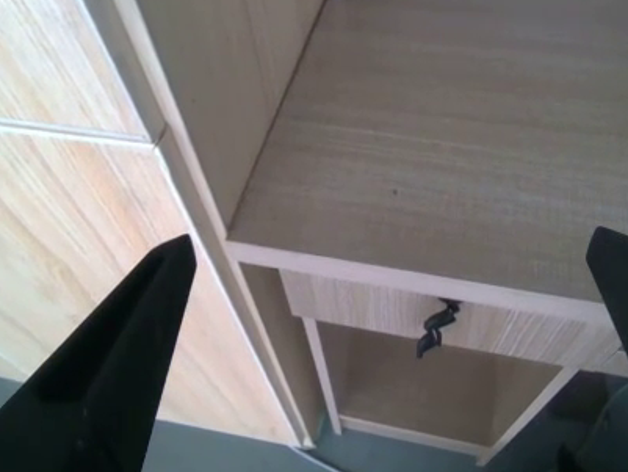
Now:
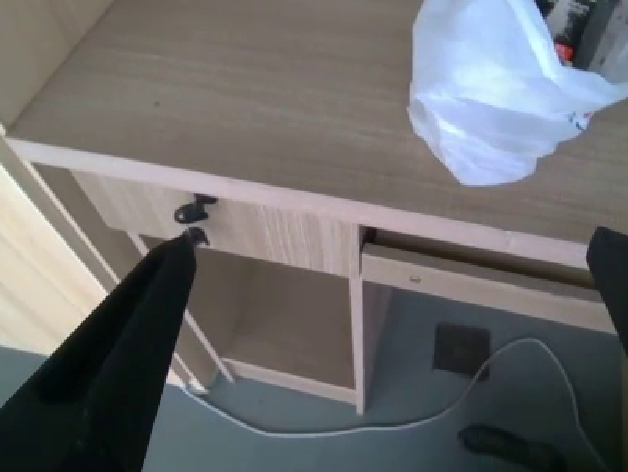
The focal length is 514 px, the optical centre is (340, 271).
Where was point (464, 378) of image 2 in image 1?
[587, 425]
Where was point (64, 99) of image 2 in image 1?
[283, 189]
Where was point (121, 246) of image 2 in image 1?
[286, 327]
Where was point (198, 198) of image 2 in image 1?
[446, 303]
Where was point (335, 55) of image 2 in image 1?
[578, 125]
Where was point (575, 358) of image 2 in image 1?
out of view
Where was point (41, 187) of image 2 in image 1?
[238, 284]
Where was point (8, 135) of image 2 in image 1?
[229, 239]
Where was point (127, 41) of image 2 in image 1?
[331, 112]
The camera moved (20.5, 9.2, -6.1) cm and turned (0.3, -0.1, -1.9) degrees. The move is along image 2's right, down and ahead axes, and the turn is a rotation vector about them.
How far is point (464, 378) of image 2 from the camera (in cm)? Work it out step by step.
Same point in image 1: (587, 425)
Lens distortion: small
Corrected for the turn = (587, 425) rotated by (-0.3, 0.1, 1.9) degrees = (583, 436)
Parallax in x = 583 − 464 = 119 px
Pixels from centre = 583 − 340 = 243 px
Depth = (focal length × move right − pixels from centre × move ahead) ÷ parallax = (514 × 20.5 − 243 × (-6.1)) ÷ 119 = (10537 − (-1482.3)) ÷ 119 = 12019.3 ÷ 119 = 101.0 cm
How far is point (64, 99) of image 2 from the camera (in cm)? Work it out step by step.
Same point in image 1: (283, 189)
Lens distortion: small
Corrected for the turn = (283, 189) rotated by (-0.3, 0.1, 1.9) degrees = (287, 190)
Parallax in x = 287 − 64 = 223 px
Pixels from centre = 287 − 340 = -53 px
Depth = (focal length × move right − pixels from centre × move ahead) ÷ parallax = (514 × 20.5 − (-53) × (-6.1)) ÷ 223 = (10537 − 323.3) ÷ 223 = 10213.7 ÷ 223 = 45.8 cm
